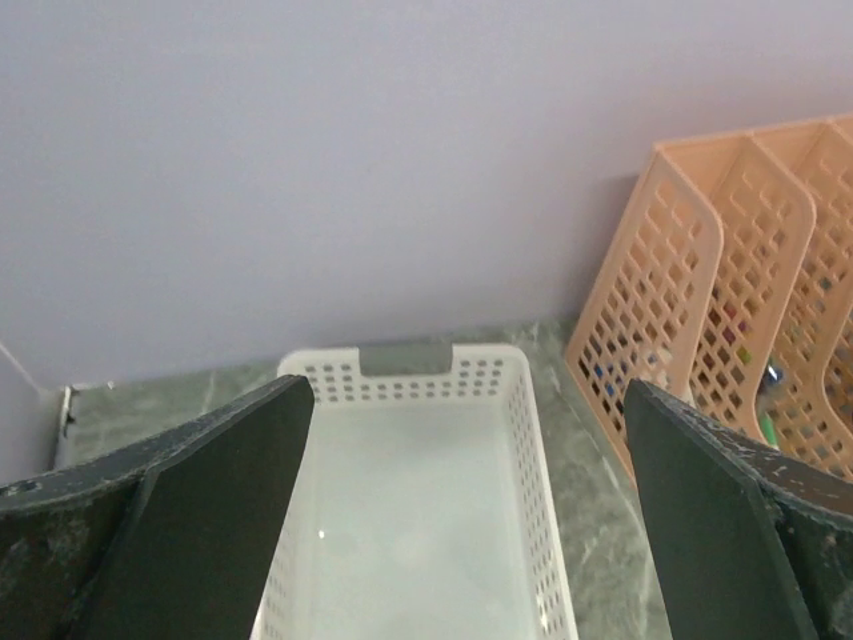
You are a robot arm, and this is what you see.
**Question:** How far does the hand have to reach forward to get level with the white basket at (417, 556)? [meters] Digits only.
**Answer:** 0.070

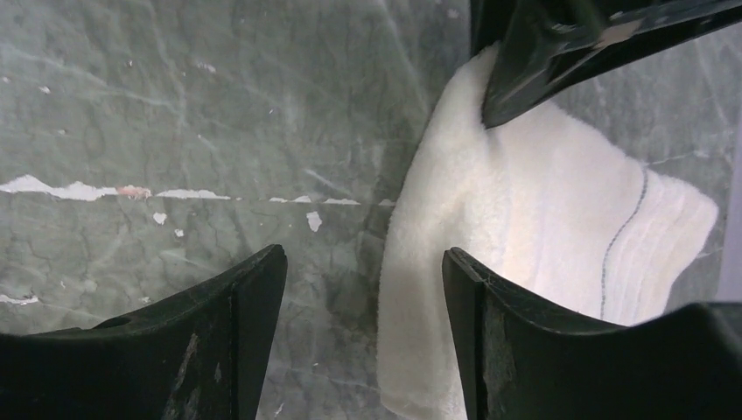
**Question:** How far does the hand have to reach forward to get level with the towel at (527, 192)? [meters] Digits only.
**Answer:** 0.055

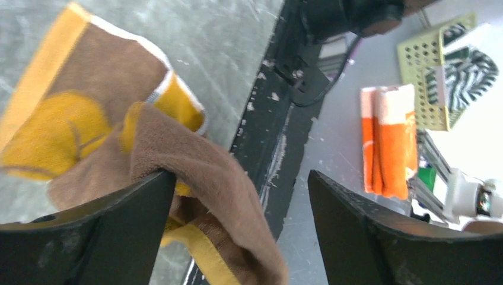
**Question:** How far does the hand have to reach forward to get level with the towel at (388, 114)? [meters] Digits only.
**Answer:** 0.230

